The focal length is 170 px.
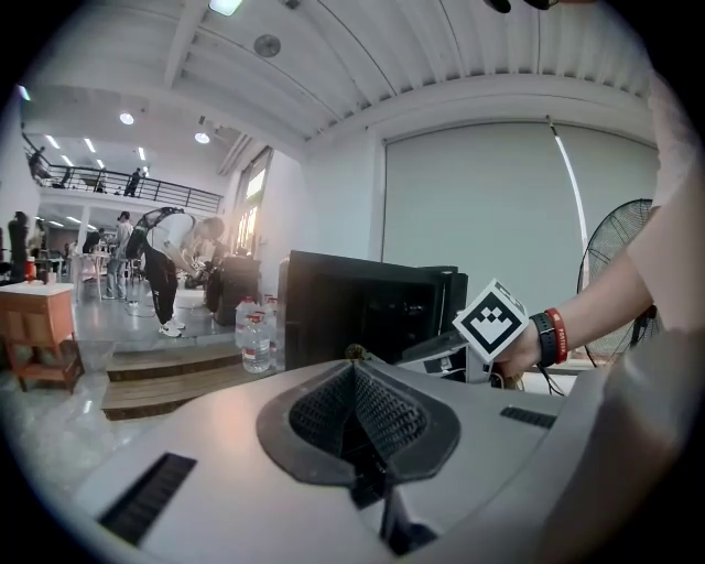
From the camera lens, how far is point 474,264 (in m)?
1.221

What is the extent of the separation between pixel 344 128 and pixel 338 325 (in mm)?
2440

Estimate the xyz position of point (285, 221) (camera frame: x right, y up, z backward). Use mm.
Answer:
(-1009, 868, -2378)

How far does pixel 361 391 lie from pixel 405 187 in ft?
6.252

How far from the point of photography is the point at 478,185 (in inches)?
46.84

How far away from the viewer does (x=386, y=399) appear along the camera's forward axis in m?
0.075

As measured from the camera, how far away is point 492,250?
1.131 metres

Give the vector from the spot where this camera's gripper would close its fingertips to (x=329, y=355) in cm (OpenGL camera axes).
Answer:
(-9.5, -24.7, -51.0)

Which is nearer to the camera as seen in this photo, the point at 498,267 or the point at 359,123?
the point at 498,267

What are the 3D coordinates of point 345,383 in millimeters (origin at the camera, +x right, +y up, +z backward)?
(-4, -65, -93)

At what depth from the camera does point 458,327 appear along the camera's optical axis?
169 millimetres

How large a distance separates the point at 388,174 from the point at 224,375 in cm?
259.8

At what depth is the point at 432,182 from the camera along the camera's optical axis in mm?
1438

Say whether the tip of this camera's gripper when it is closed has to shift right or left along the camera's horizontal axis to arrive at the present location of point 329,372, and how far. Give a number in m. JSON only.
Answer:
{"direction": "left", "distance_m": 0.021}

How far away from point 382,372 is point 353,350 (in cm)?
57.4

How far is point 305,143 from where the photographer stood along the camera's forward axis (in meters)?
2.177

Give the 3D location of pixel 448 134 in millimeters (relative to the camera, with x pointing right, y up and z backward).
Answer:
(1056, 1576, -1335)

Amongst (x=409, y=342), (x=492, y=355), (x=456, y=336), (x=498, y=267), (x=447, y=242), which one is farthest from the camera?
(x=447, y=242)

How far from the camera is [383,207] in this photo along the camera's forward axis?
1705mm

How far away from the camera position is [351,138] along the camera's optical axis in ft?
5.867

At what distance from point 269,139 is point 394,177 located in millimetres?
1791

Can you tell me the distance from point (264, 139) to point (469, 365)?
2890 mm

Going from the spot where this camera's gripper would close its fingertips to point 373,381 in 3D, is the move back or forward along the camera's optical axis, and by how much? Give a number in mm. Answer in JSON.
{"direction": "back", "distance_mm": 25}

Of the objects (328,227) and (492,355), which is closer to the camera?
(492,355)

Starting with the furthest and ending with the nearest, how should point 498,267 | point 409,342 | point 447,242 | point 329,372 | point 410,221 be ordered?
point 410,221 → point 447,242 → point 498,267 → point 409,342 → point 329,372

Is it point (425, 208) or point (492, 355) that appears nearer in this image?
point (492, 355)

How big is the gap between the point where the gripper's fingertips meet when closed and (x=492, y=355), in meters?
0.147
